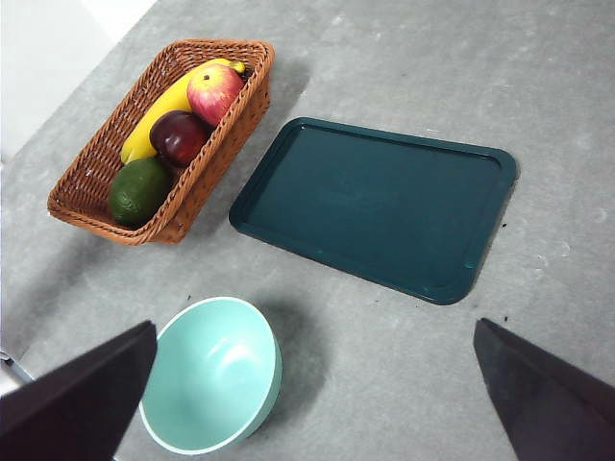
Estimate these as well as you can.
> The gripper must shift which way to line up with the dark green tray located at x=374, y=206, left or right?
Right
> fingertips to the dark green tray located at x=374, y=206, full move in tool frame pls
5.8cm right, 6.2cm down, 30.2cm forward
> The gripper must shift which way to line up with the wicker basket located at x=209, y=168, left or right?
Left
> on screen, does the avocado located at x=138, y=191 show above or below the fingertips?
Above
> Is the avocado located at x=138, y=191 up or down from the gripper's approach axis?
Down
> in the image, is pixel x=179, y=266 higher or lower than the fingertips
Higher
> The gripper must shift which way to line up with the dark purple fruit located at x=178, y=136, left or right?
Left
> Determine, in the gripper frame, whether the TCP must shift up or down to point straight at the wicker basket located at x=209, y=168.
Down
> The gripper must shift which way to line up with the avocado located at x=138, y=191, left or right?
Left
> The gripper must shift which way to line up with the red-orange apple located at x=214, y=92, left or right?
Left
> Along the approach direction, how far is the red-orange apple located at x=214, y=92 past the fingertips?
41.7cm
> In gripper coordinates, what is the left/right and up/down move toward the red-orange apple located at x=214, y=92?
11.5cm left, 3.8cm up
